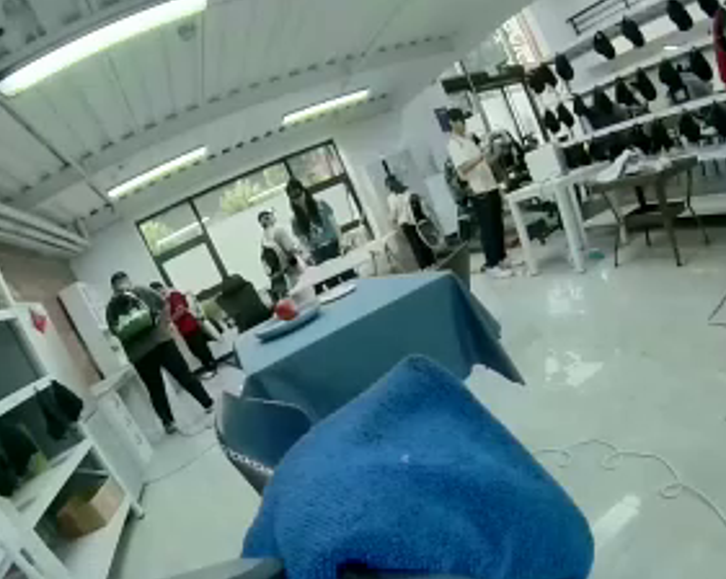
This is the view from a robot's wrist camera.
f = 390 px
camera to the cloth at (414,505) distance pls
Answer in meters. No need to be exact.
0.10 meters
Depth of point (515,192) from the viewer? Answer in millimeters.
3454 millimeters
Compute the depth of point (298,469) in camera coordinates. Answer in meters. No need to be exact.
0.11 meters
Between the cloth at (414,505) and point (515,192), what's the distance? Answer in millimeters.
3733 millimeters
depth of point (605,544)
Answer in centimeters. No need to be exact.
86 centimeters
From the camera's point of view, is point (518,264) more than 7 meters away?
No
